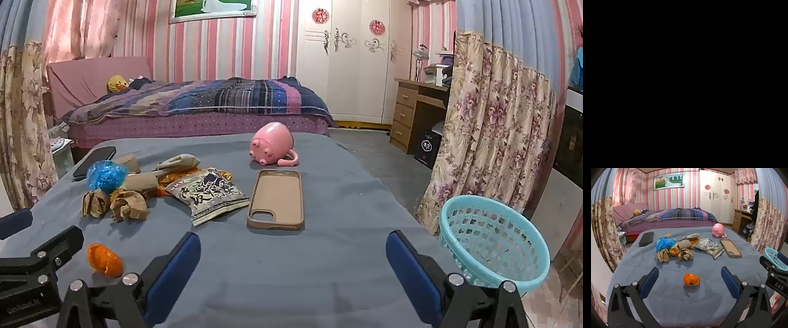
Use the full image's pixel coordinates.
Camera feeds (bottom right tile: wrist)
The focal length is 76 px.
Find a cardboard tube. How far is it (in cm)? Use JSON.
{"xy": [684, 244], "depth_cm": 29.8}
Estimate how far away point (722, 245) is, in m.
0.347
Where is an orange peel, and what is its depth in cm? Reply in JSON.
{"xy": [691, 279], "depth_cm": 16.7}
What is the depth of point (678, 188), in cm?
245.1
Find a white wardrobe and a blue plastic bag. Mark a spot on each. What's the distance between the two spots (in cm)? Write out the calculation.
White wardrobe: pixel (717, 196), depth ≈ 217.2 cm
Blue plastic bag: pixel (664, 242), depth ≈ 28.0 cm
Gap in the image plane ≈ 209.6 cm
Depth gap = 217.2 - 28.0 = 189.2 cm
Distance = √(gap in the image plane² + depth gap²) = √(209.6² + 189.2²) = 282.4 cm
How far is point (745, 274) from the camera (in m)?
0.195
